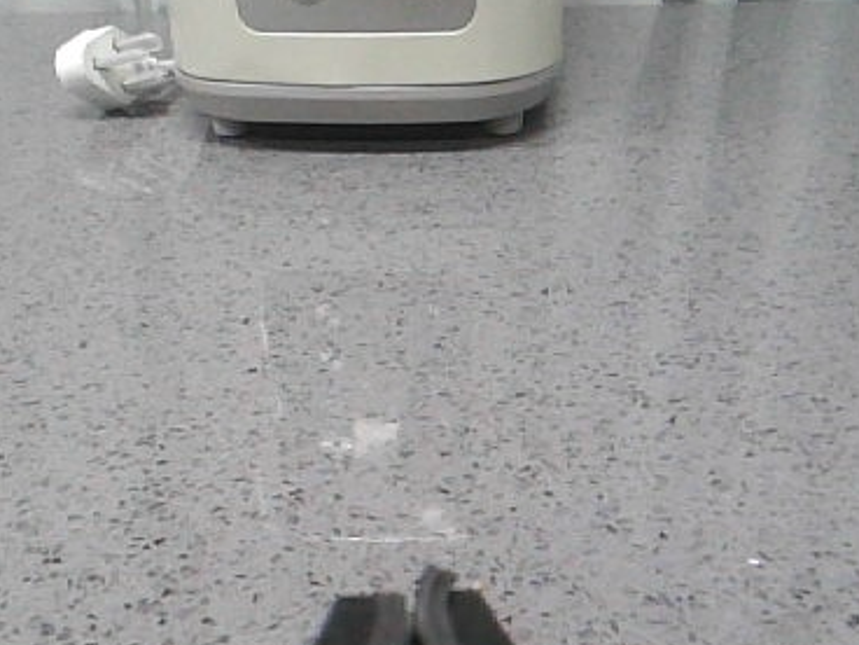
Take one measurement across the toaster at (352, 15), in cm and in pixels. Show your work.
Physical span ≈ 14.1 cm
Endpoints: (171, 15), (561, 15)
Span in the image = 561 - 171 = 390 px
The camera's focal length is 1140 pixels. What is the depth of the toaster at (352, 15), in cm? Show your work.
Distance = focal length * physical span / span in the image = 1140 * 14.1 / 390 = 41.2 cm
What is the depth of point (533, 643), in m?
0.200
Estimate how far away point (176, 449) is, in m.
0.256
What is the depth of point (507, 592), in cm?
21.2
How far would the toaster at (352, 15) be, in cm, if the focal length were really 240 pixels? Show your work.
Distance = focal length * physical span / span in the image = 240 * 14.1 / 390 = 8.7 cm
